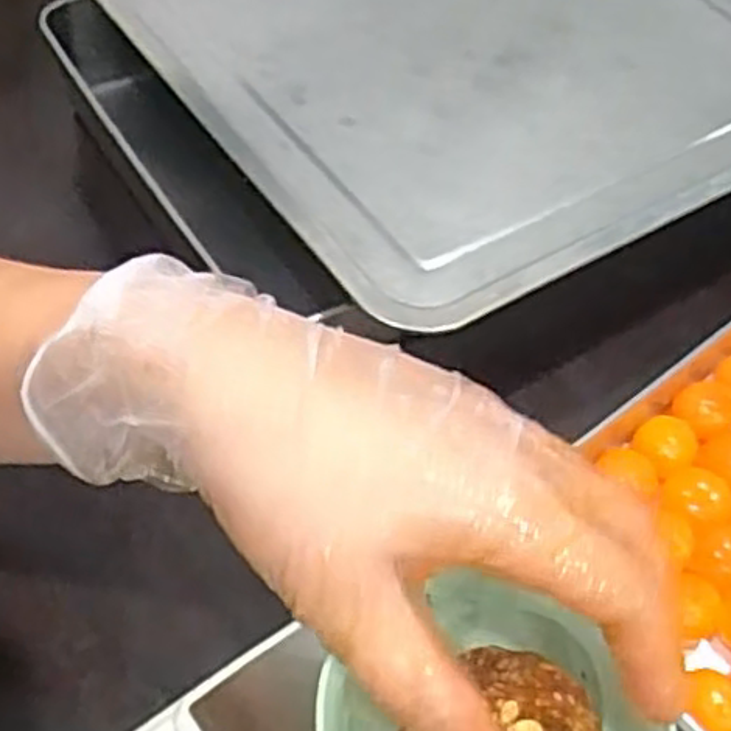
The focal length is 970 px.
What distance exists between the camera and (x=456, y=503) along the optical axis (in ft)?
0.760

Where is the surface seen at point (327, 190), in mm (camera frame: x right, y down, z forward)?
(-20, -89, 495)

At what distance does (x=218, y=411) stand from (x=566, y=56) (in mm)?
438

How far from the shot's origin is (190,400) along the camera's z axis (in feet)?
0.746

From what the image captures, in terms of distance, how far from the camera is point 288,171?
0.500m

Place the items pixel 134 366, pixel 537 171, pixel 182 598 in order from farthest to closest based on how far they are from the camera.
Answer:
1. pixel 537 171
2. pixel 182 598
3. pixel 134 366

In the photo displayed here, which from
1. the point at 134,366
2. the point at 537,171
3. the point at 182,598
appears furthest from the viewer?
the point at 537,171

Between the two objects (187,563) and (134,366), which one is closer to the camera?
(134,366)

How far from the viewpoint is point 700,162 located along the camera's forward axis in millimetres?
513

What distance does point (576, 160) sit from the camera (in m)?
0.520

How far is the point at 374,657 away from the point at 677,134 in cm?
39.9

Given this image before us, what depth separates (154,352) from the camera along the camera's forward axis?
23.1 centimetres

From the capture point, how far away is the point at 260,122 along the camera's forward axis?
51.8cm

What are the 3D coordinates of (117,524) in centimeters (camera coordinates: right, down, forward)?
(-11.4, 7.3, 44.0)

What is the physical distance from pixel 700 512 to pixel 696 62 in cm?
28.4

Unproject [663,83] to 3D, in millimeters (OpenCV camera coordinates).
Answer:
(173, -164, 570)

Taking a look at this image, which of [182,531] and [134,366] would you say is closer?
[134,366]

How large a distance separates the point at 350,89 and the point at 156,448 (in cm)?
36.4

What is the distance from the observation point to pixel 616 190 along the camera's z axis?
1.638 ft

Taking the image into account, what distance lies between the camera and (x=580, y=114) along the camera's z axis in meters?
0.548

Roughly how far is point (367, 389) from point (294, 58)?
1.241 ft

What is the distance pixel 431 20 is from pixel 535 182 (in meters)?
0.157
